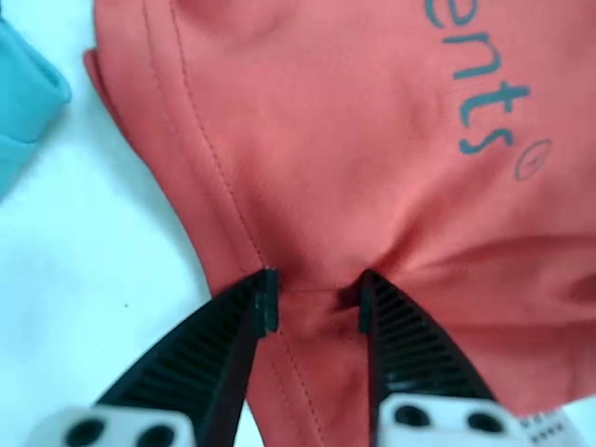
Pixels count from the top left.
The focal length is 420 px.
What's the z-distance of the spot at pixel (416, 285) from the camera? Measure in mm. 141 mm.
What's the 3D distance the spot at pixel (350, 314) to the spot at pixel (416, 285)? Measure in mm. 24 mm.
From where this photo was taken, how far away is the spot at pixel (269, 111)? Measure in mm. 121 mm.
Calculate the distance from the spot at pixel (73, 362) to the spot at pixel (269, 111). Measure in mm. 104 mm.
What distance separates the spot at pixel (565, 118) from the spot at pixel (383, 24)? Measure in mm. 68 mm.
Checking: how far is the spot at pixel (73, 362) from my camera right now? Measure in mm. 140 mm.
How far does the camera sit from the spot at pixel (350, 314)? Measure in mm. 139 mm.
